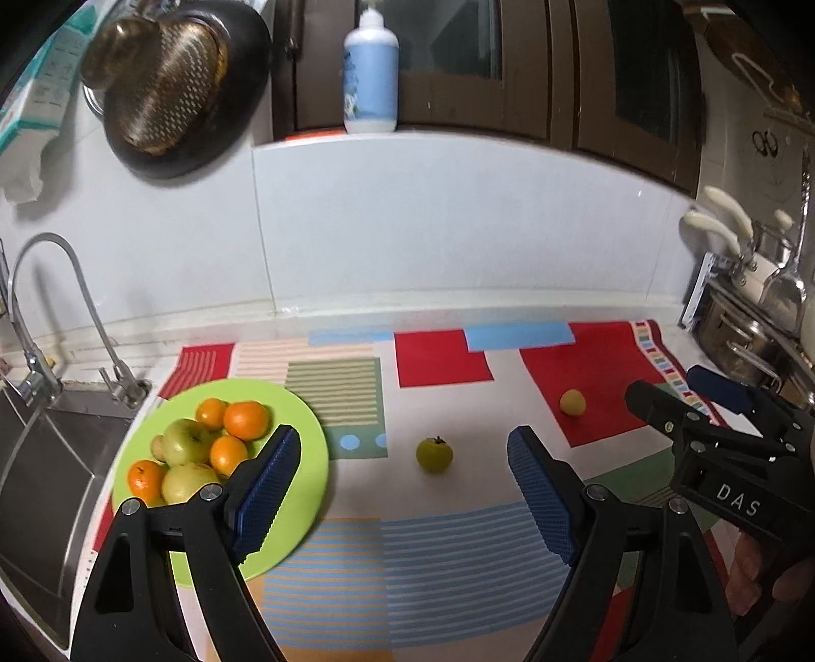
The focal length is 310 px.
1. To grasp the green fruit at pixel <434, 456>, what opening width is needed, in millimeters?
That'd be about 31 mm.
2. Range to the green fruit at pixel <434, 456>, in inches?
I'd estimate 9.3 in.
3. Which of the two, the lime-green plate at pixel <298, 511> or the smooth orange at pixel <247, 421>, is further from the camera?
The smooth orange sits farther back.
